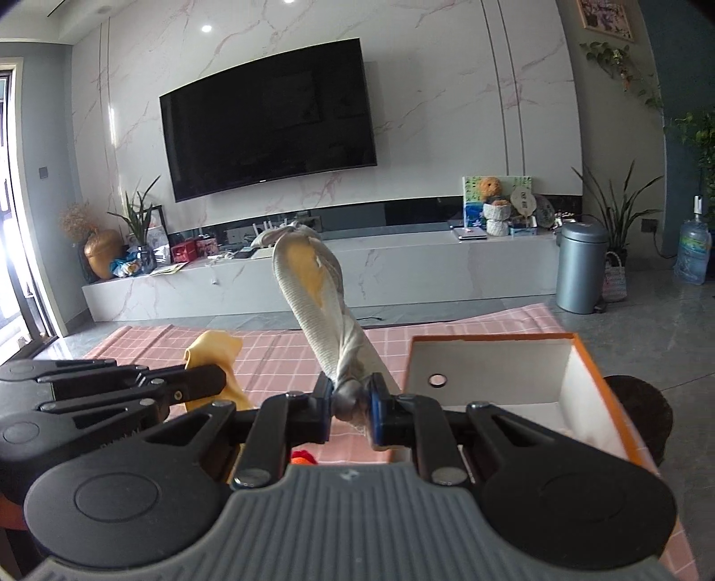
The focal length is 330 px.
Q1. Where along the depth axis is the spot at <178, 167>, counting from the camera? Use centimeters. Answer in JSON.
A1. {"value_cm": 167.0}

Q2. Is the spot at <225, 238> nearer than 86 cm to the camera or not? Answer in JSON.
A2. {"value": false}

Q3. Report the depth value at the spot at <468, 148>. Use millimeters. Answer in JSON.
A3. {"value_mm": 1547}

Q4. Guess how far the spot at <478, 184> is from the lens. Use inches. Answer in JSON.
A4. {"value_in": 62.4}

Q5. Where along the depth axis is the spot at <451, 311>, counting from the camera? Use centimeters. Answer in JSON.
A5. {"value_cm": 156.7}

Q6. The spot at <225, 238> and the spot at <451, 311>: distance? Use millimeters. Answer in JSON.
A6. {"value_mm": 1379}

